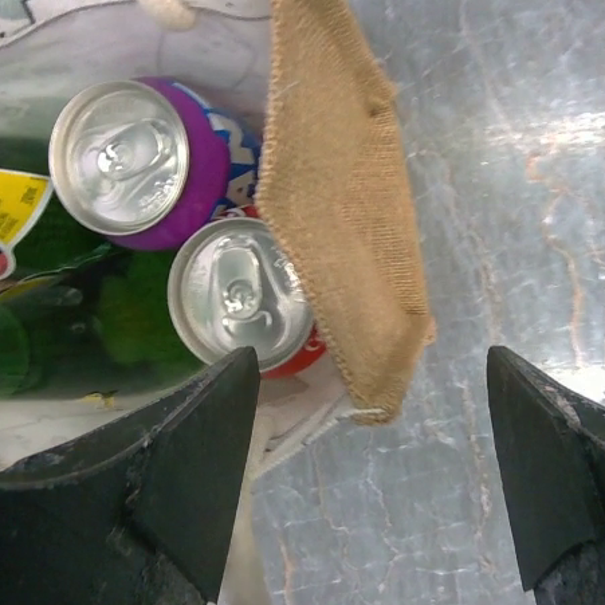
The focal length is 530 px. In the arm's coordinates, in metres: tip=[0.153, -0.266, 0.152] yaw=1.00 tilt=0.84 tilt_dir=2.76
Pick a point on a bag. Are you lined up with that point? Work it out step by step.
Bag: at (14, 38)
Going straight down, the gripper lands at: (420, 313)
Error right in the picture ≈ -0.117 m
Error up in the picture ≈ 0.099 m
Picture right, in the arm's axes = (cos(yaw), sin(yaw)) = (cos(1.00), sin(1.00)) = (0.540, 0.841)
Picture up, in the arm's axes = (-sin(yaw), cos(yaw)) = (-0.841, 0.540)
Move = error right · picture right + error up · picture up = -0.117 · (0.540, 0.841) + 0.099 · (-0.841, 0.540) = (-0.146, -0.045) m
New position = tip + move = (0.153, -0.266) + (-0.146, -0.045) = (0.007, -0.311) m
Distance to move = √((-0.146)² + (-0.045)²) = 0.153 m
Lined up (within 0.02 m)? 0.153 ≥ 0.02, so no
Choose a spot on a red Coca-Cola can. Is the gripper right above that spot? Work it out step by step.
Red Coca-Cola can: at (234, 289)
Going straight down, the gripper lands at: (420, 313)
Error right in the picture ≈ -0.051 m
Error up in the picture ≈ 0.017 m
Picture right, in the arm's axes = (cos(yaw), sin(yaw)) = (cos(1.00), sin(1.00)) = (0.540, 0.841)
Picture up, in the arm's axes = (-sin(yaw), cos(yaw)) = (-0.841, 0.540)
Move = error right · picture right + error up · picture up = -0.051 · (0.540, 0.841) + 0.017 · (-0.841, 0.540) = (-0.042, -0.034) m
New position = tip + move = (0.153, -0.266) + (-0.042, -0.034) = (0.111, -0.300) m
Distance to move = √((-0.042)² + (-0.034)²) = 0.054 m
Lined up (within 0.02 m)? 0.054 ≥ 0.02, so no
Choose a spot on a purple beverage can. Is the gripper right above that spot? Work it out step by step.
Purple beverage can: at (148, 161)
Going straight down, the gripper lands at: (420, 313)
Error right in the picture ≈ -0.082 m
Error up in the picture ≈ 0.061 m
Picture right, in the arm's axes = (cos(yaw), sin(yaw)) = (cos(1.00), sin(1.00)) = (0.540, 0.841)
Picture up, in the arm's axes = (-sin(yaw), cos(yaw)) = (-0.841, 0.540)
Move = error right · picture right + error up · picture up = -0.082 · (0.540, 0.841) + 0.061 · (-0.841, 0.540) = (-0.096, -0.036) m
New position = tip + move = (0.153, -0.266) + (-0.096, -0.036) = (0.057, -0.302) m
Distance to move = √((-0.096)² + (-0.036)²) = 0.103 m
Lined up (within 0.02 m)? 0.103 ≥ 0.02, so no
